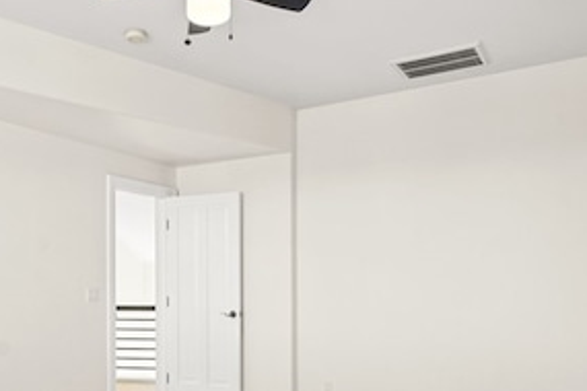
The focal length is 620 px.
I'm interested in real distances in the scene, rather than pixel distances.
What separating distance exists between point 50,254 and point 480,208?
11.4ft

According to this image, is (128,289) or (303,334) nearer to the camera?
(303,334)

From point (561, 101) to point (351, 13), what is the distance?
1961 mm

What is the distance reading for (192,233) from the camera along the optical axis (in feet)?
20.3

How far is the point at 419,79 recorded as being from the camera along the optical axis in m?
5.23

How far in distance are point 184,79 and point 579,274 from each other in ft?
10.8

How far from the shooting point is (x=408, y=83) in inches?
210

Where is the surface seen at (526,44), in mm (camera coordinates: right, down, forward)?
(1545, -984, 4582)

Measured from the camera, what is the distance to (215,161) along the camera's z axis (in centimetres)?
624

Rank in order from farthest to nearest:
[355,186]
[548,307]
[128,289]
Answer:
[128,289] → [355,186] → [548,307]

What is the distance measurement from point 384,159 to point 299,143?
2.85 feet

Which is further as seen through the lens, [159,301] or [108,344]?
[159,301]

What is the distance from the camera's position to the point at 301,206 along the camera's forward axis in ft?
19.5

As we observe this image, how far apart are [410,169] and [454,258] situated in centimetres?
84

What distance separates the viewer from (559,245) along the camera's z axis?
482cm

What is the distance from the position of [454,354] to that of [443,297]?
0.48 m

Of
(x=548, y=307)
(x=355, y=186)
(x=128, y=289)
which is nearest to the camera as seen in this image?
(x=548, y=307)

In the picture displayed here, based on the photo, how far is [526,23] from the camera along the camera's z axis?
13.9 ft

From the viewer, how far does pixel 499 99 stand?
5.19 metres

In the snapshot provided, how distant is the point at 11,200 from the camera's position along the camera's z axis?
4502 millimetres

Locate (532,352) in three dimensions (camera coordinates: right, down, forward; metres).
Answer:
(1.80, 1.22, 4.80)

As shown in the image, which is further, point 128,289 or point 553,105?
point 128,289

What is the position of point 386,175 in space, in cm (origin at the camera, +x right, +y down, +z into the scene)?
(78, -14, 556)
